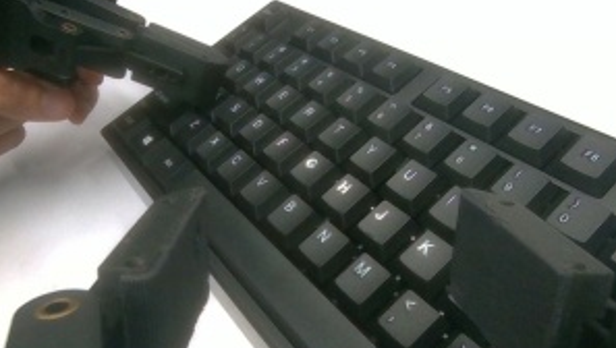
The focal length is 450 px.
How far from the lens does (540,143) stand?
0.503ft

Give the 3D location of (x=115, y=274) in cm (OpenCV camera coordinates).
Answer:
(-3.0, 1.5, 6.7)

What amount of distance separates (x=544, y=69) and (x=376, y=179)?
0.103 m

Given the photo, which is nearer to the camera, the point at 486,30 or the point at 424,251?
the point at 424,251

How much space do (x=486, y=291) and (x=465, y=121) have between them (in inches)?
3.88

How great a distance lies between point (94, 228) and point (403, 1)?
0.696ft

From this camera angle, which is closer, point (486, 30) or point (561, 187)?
point (561, 187)

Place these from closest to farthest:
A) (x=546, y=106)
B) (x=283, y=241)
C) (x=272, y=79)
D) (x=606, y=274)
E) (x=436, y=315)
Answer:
(x=606, y=274) → (x=436, y=315) → (x=283, y=241) → (x=546, y=106) → (x=272, y=79)

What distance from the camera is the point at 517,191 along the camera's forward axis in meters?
0.145

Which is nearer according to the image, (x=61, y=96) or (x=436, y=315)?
(x=436, y=315)

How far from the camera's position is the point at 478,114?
6.64 inches

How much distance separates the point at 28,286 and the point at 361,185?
16.1 centimetres

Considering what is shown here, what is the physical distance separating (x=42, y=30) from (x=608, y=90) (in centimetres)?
22.7

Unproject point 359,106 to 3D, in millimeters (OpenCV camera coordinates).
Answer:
(21, -28, 188)

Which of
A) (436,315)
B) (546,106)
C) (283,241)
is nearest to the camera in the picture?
(436,315)

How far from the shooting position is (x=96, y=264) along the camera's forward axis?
0.199 meters

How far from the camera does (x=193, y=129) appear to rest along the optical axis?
0.694 feet

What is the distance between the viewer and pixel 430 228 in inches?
5.90

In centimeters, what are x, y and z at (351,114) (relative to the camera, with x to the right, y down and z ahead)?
(1.8, -2.4, 18.9)

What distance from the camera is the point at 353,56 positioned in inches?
8.25

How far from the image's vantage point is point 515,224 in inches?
3.16

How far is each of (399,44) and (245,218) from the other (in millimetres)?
134

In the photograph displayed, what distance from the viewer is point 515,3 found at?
242mm
